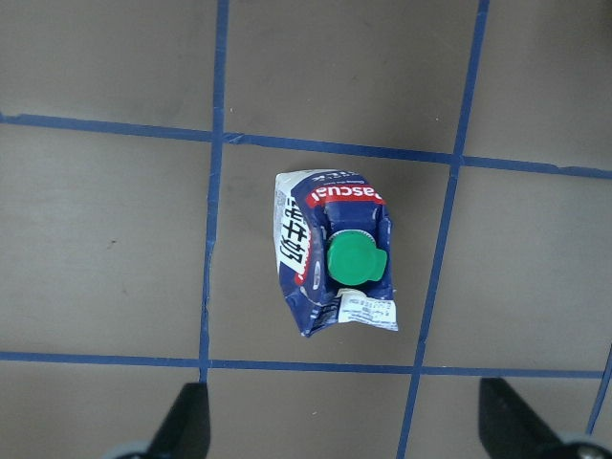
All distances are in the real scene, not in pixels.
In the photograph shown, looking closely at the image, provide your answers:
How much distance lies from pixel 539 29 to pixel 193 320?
17.67 inches

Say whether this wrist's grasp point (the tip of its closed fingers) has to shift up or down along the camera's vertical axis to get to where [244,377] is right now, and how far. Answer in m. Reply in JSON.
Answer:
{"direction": "down", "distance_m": 0.105}

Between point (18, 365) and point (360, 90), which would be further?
point (18, 365)

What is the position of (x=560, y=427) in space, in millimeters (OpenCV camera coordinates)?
(311, 252, 549)

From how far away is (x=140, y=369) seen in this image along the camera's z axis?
1.541ft

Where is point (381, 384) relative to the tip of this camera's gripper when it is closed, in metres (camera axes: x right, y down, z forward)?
(0.068, 0.121, 0.345)

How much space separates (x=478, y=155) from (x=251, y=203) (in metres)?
0.234

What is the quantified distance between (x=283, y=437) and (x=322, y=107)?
1.215 ft

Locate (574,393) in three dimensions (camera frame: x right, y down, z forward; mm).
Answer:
(321, 204, 537)

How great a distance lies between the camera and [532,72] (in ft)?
1.416

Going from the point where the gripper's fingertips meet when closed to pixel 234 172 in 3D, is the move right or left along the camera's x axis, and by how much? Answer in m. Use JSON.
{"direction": "left", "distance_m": 0.085}

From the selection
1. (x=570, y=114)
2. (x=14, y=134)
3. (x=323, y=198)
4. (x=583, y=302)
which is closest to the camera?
(x=323, y=198)

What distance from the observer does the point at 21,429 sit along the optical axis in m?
0.474

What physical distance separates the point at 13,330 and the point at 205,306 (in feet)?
0.631

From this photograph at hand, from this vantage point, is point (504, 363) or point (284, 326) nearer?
point (284, 326)

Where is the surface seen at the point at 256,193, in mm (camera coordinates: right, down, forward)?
(-54, -32, 434)

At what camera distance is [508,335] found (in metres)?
0.506

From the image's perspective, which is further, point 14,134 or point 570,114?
point 570,114

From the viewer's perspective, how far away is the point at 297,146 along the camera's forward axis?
1.398ft

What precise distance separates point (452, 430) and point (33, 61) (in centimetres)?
58.8

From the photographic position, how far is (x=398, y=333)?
490 millimetres

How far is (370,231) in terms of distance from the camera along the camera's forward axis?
26.9 cm

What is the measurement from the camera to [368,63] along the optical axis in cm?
41.4

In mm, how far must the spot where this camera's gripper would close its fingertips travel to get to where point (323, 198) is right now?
136

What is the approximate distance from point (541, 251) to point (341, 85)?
28.3 cm

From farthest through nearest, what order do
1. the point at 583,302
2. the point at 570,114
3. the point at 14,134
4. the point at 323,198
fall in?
the point at 583,302 > the point at 570,114 > the point at 14,134 > the point at 323,198

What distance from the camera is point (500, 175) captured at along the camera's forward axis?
455 mm
